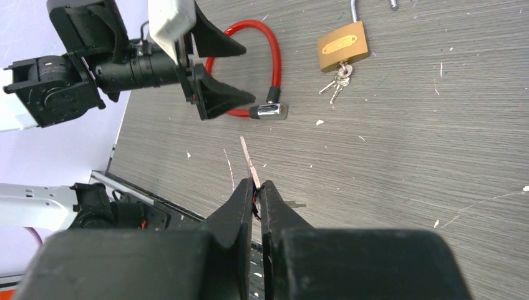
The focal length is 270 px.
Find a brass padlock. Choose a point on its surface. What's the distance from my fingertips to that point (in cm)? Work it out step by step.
Where the fingertips would meet: at (255, 186), depth ≈ 14.9 cm
Brass padlock: at (342, 46), depth ≈ 36.2 cm
Forward = object depth - fingertip depth = 36.2 - 14.9 = 21.3 cm
Right of the fingertips ≈ 11.3 cm
Down from the fingertips ≈ -16.2 cm
Distance = √(forward² + right² + down²) = √(21.3² + 11.3² + (-16.2)²) = 29.0 cm
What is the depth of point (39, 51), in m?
0.651
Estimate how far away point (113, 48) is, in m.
0.324
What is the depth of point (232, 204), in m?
0.105
